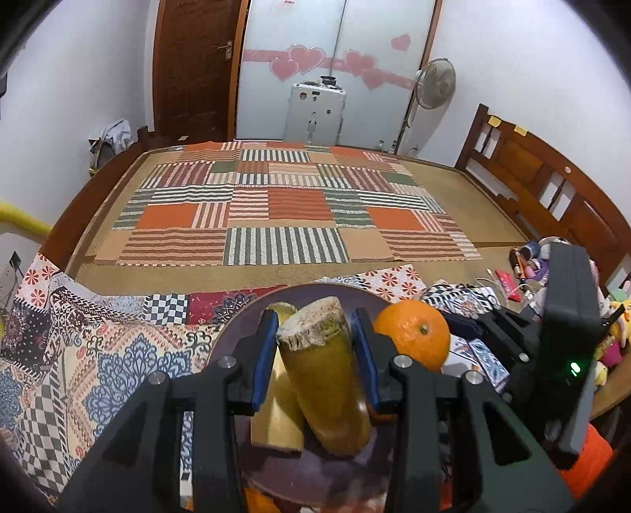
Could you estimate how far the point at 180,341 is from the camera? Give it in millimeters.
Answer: Approximately 187 millimeters.
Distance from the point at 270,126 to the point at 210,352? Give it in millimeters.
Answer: Approximately 1942 millimeters.
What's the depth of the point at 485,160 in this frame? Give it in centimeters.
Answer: Approximately 116.8 centimeters.
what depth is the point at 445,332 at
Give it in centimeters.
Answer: Approximately 16.1 centimeters.
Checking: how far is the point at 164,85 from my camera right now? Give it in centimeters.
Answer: Approximately 159.7 centimeters.
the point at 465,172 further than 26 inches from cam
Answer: Yes.
